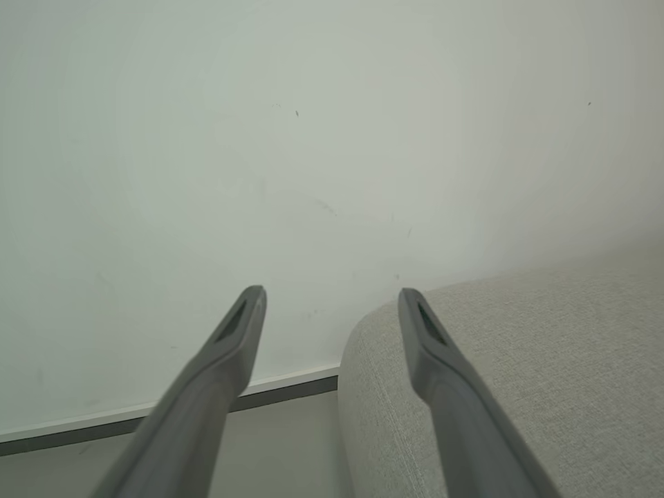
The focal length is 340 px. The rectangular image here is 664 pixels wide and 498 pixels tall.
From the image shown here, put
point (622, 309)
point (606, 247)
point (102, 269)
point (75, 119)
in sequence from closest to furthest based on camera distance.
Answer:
point (622, 309) < point (75, 119) < point (102, 269) < point (606, 247)

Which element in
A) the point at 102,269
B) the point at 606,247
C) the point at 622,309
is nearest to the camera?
the point at 622,309

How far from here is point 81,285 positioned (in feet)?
2.009

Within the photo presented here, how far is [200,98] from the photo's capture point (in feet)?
1.805

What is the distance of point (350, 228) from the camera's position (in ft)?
2.126

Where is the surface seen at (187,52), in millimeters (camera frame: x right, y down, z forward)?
(-218, -295, 528)

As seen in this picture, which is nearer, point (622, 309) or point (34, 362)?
point (622, 309)

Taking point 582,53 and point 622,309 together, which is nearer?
point 622,309

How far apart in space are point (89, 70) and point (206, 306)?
1.382 feet

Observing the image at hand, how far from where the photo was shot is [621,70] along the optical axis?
0.615 metres

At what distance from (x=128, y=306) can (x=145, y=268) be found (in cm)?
9.0

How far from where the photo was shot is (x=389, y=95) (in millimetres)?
585

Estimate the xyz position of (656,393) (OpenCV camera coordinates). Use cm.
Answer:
(23.4, 10.4, 22.4)

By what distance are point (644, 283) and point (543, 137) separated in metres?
0.388

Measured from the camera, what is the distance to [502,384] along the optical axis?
27.0cm

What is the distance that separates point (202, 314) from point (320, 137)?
402 millimetres

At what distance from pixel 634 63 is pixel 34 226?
110.7 cm

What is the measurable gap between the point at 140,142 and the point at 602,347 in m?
0.660

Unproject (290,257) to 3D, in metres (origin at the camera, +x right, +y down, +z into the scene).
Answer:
(-0.080, 0.017, 0.650)

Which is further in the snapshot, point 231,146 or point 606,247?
point 606,247

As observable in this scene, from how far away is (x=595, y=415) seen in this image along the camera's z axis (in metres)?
0.223

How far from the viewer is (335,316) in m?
0.704

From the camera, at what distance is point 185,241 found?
2.013 feet
